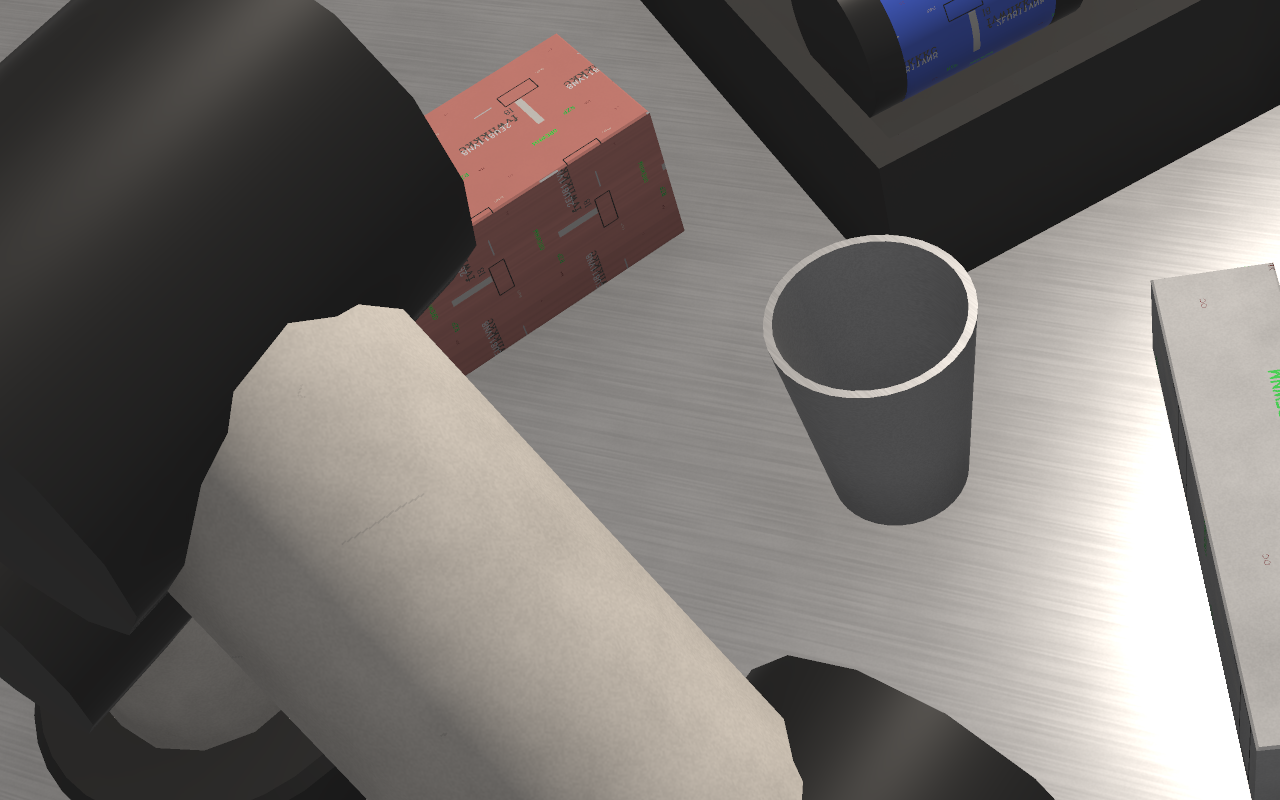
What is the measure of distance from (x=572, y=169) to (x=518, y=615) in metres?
0.363

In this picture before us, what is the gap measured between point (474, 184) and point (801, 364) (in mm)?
158

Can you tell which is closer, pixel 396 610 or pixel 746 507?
pixel 396 610

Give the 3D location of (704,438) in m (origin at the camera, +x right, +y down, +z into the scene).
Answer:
(0.024, 0.014, 0.723)

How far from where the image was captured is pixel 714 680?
420 mm

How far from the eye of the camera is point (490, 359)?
2.535 ft

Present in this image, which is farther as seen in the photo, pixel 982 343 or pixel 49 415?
pixel 982 343

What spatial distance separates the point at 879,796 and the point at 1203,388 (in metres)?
0.277

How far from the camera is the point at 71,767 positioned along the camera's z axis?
0.650 m

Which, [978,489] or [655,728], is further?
[978,489]

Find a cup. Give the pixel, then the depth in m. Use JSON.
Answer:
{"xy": [874, 342], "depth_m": 0.680}

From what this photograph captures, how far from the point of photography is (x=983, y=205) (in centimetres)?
72.4

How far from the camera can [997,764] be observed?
41.9cm

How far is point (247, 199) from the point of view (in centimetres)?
38.6

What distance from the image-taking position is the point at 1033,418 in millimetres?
695

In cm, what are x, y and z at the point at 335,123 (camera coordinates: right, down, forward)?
(-6.3, -5.7, 39.7)

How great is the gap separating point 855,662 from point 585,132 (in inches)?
9.19

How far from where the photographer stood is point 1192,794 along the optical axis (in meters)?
0.592
